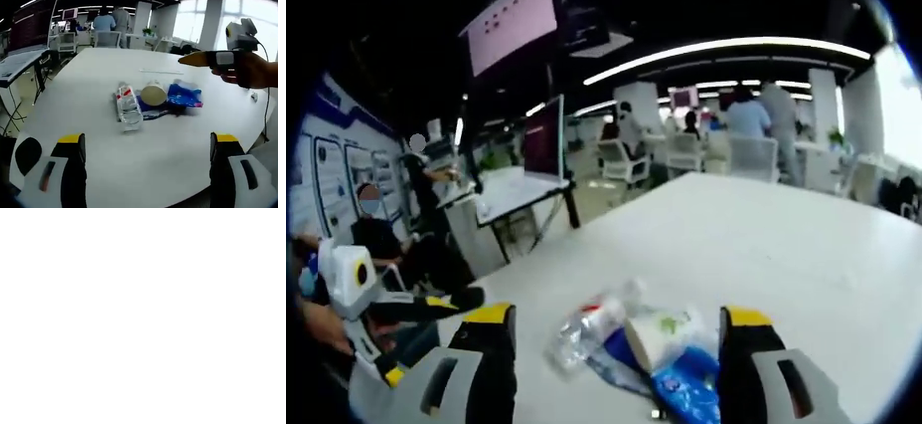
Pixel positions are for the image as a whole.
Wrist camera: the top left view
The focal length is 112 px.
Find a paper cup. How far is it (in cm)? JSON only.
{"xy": [153, 95], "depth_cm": 32.3}
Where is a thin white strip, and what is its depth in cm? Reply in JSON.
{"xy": [157, 70], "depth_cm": 64.7}
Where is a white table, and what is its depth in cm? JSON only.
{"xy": [86, 79], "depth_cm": 43.7}
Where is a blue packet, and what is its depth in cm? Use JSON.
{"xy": [185, 96], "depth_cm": 36.5}
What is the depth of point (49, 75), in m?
1.765
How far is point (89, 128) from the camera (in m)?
0.236
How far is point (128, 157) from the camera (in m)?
0.194
